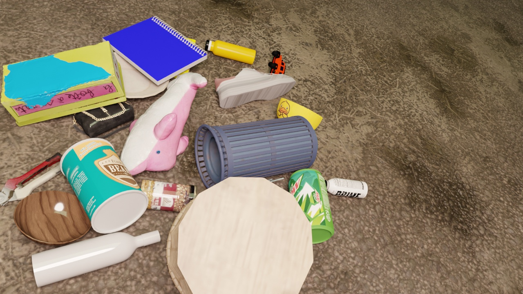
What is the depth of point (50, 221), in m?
0.624
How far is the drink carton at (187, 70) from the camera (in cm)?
100.5
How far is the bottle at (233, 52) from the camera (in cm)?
108.5
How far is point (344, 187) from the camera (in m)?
0.872
